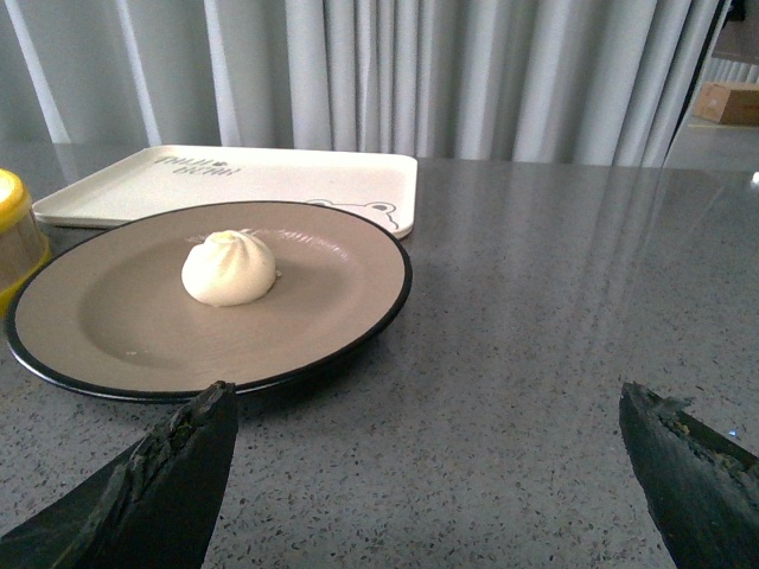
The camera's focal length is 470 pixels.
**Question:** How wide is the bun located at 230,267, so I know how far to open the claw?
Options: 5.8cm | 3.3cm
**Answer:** 5.8cm

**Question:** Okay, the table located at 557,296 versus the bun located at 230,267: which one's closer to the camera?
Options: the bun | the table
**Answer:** the bun

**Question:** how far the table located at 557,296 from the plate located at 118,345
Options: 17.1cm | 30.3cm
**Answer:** 30.3cm

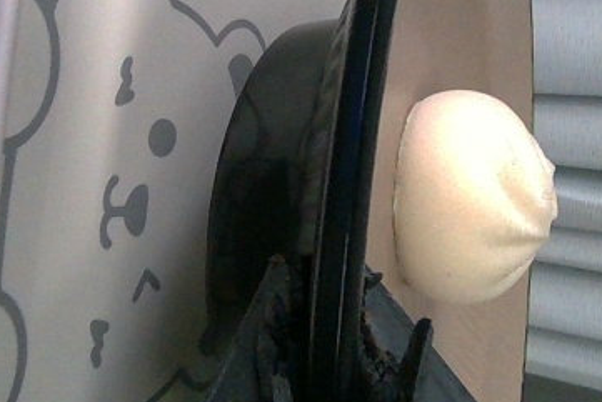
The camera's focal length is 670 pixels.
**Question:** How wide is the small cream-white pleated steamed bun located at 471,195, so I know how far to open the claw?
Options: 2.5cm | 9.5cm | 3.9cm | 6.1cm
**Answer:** 3.9cm

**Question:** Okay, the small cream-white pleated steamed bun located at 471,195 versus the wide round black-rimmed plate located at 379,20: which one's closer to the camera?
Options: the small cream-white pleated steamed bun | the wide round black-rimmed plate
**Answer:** the wide round black-rimmed plate

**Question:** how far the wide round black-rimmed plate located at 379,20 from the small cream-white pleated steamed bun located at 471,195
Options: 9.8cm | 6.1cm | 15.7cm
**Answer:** 9.8cm

